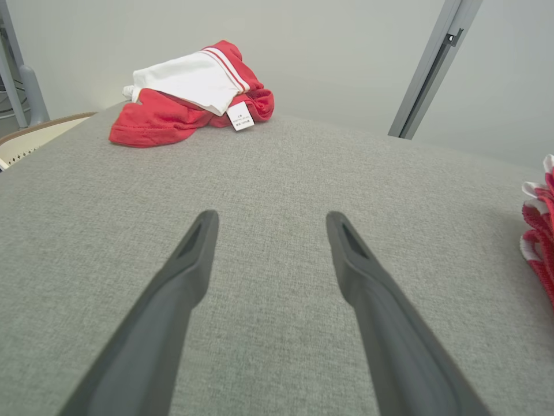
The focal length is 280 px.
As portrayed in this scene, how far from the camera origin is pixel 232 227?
0.216 metres

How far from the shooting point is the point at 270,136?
1.131ft

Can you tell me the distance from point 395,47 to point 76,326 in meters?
0.696

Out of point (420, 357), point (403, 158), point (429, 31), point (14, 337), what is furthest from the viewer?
point (429, 31)

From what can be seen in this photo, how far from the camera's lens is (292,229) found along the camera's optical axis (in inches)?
8.71

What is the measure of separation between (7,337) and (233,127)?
27.8 cm

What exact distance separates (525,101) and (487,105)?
0.079 metres

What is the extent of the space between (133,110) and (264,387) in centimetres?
27.3

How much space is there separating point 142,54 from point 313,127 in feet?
1.772

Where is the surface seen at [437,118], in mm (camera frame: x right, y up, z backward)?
(389, 217, -662)

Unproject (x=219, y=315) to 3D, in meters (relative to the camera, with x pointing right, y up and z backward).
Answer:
(-0.034, -0.063, -0.167)

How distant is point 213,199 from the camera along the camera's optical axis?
0.238 m

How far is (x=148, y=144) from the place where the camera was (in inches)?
11.35

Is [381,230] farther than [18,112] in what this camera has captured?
No

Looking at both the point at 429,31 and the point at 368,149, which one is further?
the point at 429,31

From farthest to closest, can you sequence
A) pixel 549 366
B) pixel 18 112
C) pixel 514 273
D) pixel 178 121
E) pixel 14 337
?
pixel 18 112 > pixel 178 121 > pixel 514 273 > pixel 549 366 > pixel 14 337

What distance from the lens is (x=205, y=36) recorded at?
627 millimetres

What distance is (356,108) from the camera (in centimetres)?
67.8

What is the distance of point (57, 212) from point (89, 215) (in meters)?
0.025

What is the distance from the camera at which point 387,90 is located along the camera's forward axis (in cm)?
64.0

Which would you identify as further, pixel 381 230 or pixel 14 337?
pixel 381 230

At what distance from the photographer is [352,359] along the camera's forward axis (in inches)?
6.21

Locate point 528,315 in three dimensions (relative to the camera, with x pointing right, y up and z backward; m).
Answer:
(0.176, -0.075, -0.190)
